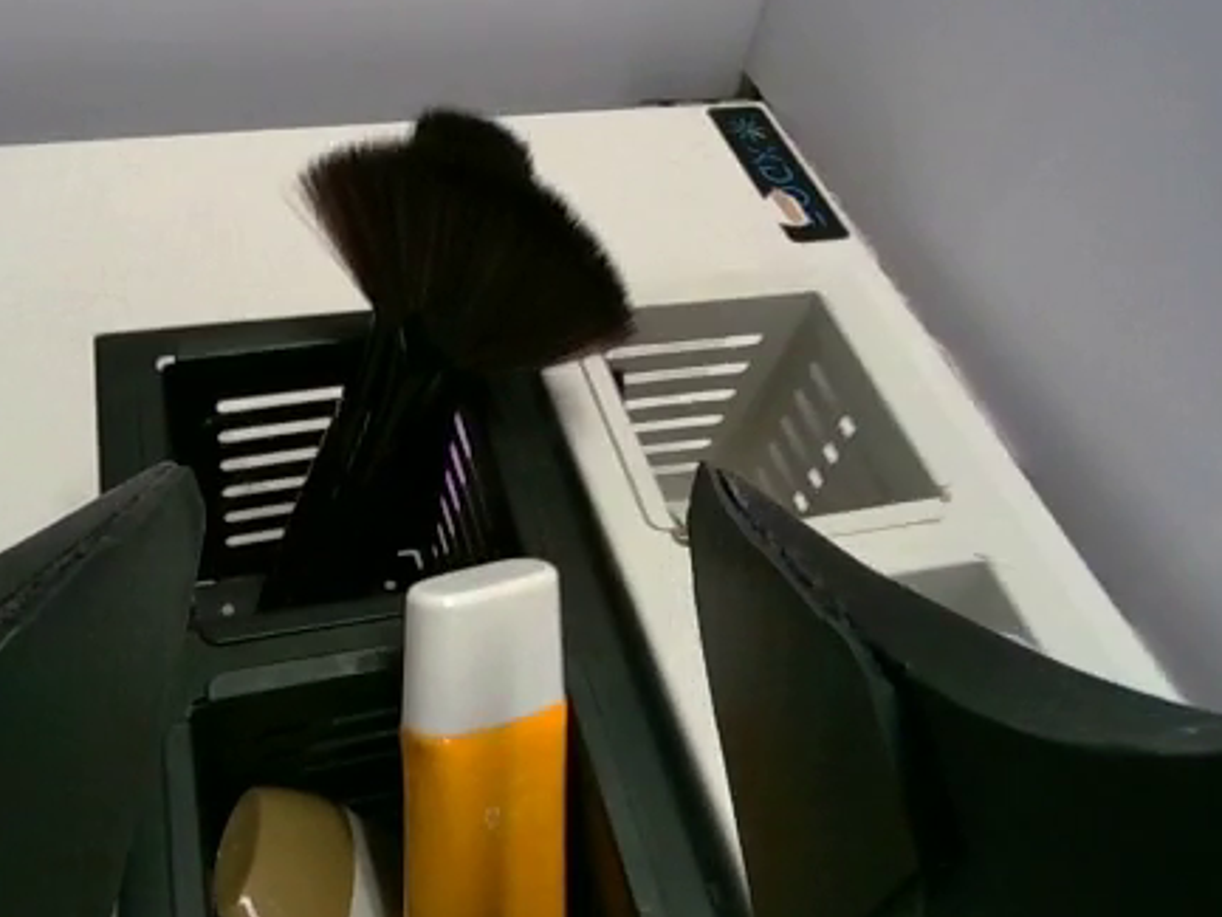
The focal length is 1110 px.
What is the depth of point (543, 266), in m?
0.246
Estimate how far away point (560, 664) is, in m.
0.222
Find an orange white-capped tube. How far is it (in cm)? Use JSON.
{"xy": [484, 723], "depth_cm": 21.1}
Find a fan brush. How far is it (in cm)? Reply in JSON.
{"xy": [484, 277], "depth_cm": 24.8}
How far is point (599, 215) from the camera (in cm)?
54.1
